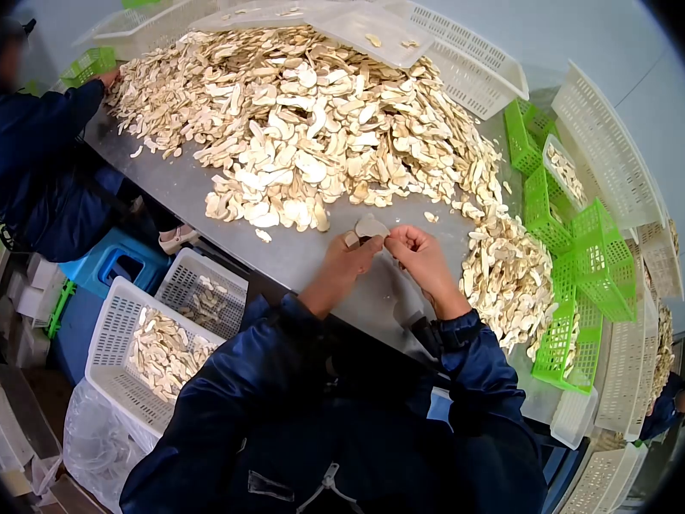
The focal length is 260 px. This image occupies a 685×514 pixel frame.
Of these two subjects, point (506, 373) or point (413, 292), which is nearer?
point (506, 373)

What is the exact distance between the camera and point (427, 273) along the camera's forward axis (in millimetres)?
352

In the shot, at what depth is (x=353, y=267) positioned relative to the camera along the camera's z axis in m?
0.382

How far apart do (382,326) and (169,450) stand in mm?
365

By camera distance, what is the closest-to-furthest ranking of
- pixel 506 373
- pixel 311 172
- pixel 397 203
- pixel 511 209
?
1. pixel 506 373
2. pixel 311 172
3. pixel 397 203
4. pixel 511 209

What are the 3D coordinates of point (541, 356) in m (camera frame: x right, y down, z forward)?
(0.474, 0.235, 0.455)

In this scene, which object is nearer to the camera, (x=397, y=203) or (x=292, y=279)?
(x=292, y=279)

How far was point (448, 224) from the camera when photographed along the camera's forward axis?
1.718 feet

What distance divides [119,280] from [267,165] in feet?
2.185

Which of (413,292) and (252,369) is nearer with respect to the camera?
(252,369)

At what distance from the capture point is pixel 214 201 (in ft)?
1.423

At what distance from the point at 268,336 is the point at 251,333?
0.090 feet

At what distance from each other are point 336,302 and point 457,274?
260 millimetres

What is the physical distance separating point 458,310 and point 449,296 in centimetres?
2.6

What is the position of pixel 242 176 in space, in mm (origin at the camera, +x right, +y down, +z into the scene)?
(-173, -140, 416)

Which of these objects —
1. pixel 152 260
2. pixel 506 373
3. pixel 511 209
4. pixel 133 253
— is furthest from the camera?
pixel 152 260

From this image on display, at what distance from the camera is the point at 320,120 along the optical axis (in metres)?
0.410

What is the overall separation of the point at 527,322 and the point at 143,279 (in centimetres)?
133.0

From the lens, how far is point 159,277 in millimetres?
980

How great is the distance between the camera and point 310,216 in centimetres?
44.0

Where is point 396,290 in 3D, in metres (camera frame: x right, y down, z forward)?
(0.095, 0.059, 0.455)

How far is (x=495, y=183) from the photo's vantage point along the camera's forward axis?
1.831 ft

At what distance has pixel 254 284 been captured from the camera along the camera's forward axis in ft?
1.629
